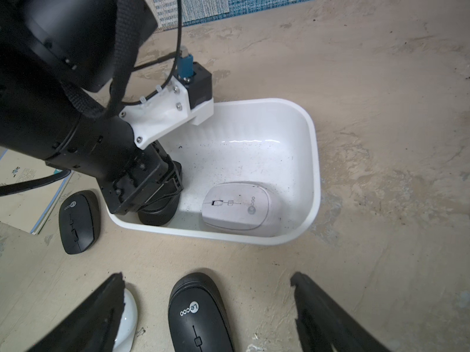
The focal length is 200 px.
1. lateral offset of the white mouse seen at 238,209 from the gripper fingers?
34 mm to the right
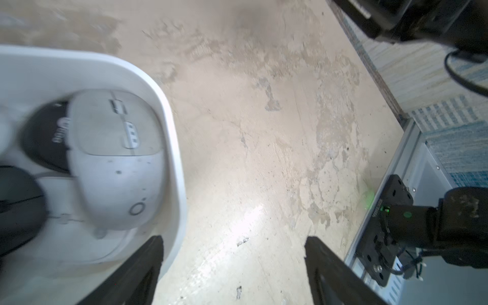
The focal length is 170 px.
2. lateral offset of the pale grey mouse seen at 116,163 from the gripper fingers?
85 mm to the left
